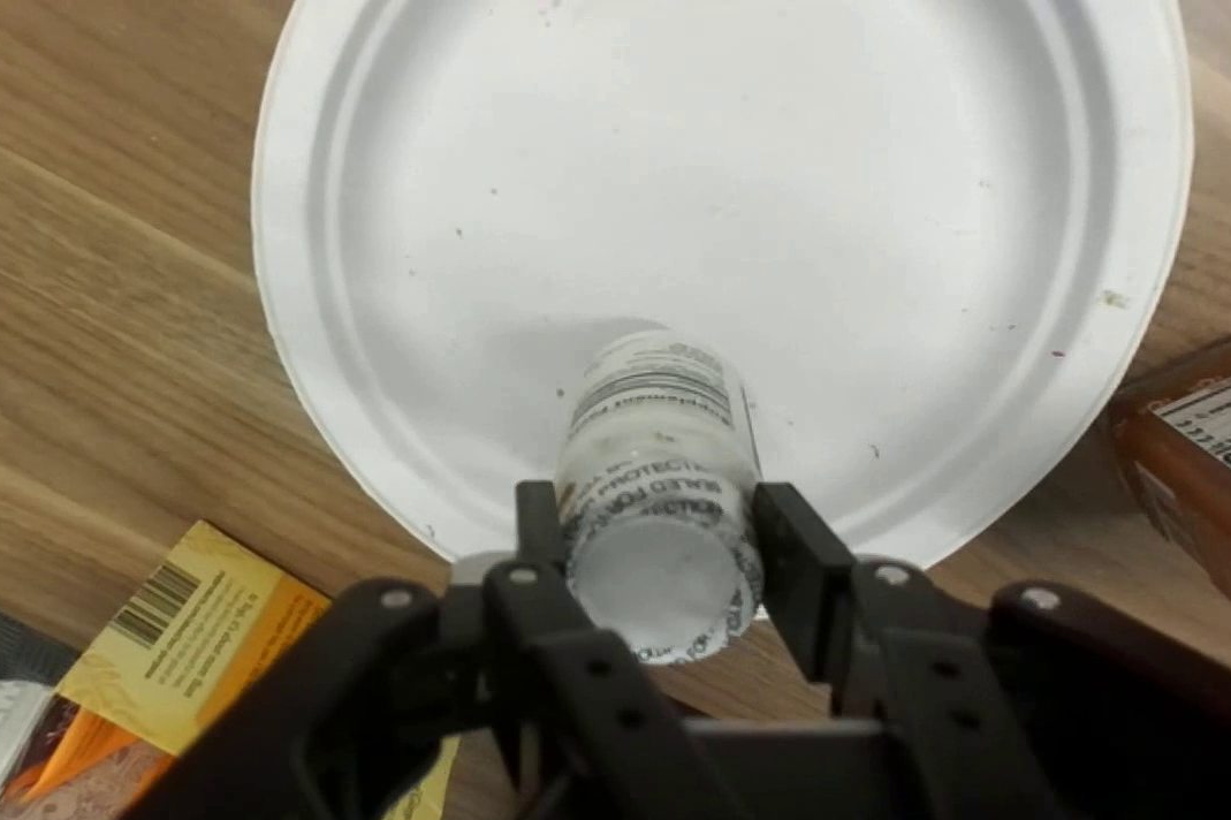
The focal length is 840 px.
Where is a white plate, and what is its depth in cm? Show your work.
Pixel: (743, 174)
Opposite edges: (260, 282), (1162, 282)
Apparent size = 1162 - 260 = 902 px
True size: about 21.6 cm
Depth = focal length * true size / apparent size = 840 * 21.6 / 902 = 20.1 cm
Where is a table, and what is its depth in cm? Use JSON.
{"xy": [52, 311], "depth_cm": 26.0}
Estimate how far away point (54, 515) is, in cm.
29.3
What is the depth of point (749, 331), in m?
0.23
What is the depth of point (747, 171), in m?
0.21
